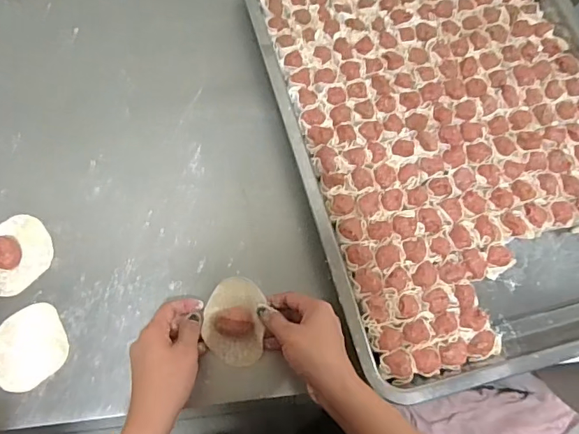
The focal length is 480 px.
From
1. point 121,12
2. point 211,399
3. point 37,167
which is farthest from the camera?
point 121,12

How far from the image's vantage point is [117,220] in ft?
1.750

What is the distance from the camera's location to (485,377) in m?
0.455

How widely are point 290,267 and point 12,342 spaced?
307 millimetres

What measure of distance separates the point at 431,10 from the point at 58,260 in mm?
549

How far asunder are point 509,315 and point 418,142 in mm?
212

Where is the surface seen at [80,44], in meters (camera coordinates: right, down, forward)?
(-0.274, -0.226, 0.602)

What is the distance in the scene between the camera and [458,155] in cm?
55.9

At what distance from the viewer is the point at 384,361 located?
477 millimetres

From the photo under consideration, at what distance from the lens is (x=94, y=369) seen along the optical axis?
0.484 meters

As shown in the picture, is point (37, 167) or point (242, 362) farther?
point (37, 167)

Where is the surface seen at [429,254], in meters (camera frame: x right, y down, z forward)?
(0.148, 0.040, 0.522)

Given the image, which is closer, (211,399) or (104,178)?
(211,399)

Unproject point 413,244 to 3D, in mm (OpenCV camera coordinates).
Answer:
(129, 29, 516)

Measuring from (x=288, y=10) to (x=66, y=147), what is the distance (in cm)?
32.5

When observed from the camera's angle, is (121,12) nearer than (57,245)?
No

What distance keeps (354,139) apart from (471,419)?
3.180 feet

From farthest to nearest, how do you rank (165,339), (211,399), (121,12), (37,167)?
1. (121,12)
2. (37,167)
3. (211,399)
4. (165,339)

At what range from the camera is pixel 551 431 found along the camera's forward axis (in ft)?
4.067

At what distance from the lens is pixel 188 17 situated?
0.599 m

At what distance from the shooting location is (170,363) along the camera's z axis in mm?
407

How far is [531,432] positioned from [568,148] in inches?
37.29

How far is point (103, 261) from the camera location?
1.697ft
